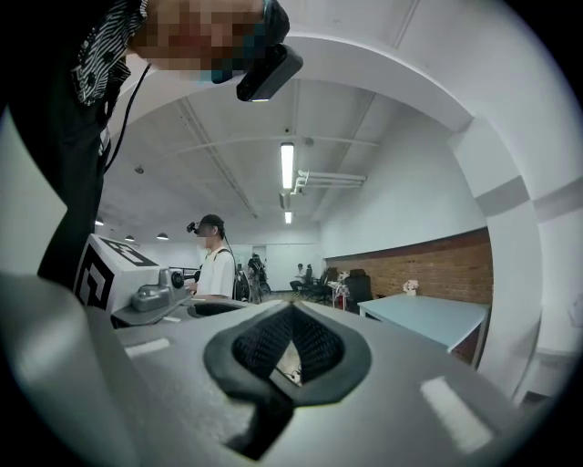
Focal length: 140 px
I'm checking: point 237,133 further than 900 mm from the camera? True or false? True.
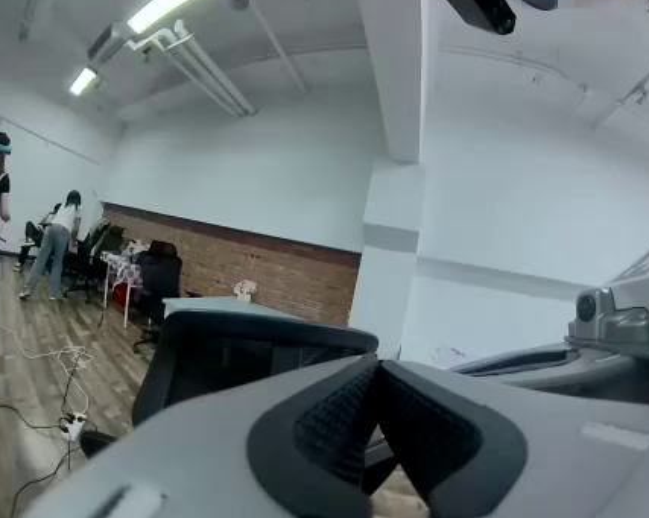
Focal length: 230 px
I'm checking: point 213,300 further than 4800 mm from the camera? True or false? False.
